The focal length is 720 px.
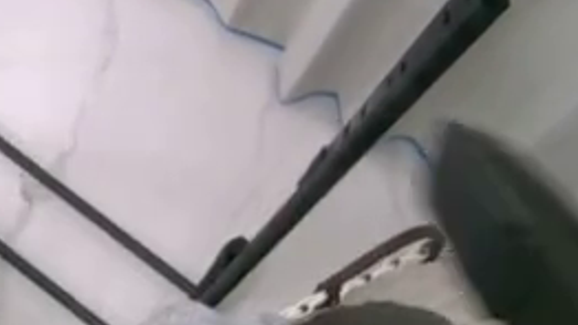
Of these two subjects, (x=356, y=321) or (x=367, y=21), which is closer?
(x=356, y=321)

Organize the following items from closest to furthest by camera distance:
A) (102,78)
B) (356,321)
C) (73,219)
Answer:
(356,321)
(73,219)
(102,78)

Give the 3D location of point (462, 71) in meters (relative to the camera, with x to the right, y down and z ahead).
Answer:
(0.283, -0.153, 1.287)

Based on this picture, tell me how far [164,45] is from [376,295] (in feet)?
2.403

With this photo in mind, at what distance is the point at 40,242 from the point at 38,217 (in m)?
0.043

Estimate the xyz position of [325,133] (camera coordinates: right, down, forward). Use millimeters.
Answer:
(64, -57, 1437)

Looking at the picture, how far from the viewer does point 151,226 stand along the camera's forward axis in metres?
1.166

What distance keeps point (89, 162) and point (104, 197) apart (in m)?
0.071

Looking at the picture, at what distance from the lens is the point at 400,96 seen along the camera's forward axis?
620mm

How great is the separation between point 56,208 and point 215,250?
0.273 metres

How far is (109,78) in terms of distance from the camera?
1.289 meters

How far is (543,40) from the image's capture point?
47.36 inches

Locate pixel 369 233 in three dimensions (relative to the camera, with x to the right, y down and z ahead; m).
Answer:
(0.139, 0.127, 1.353)

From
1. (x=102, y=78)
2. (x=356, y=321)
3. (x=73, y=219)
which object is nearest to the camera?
(x=356, y=321)

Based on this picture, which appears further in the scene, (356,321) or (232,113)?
(232,113)

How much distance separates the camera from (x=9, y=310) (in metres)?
0.991

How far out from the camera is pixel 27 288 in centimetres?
102.1

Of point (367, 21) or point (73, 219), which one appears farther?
point (367, 21)

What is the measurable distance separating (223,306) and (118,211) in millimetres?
230

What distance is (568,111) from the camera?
1239 millimetres

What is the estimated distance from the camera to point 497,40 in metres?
1.226

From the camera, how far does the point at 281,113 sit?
1.421 meters

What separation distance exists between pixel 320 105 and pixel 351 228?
0.270 meters
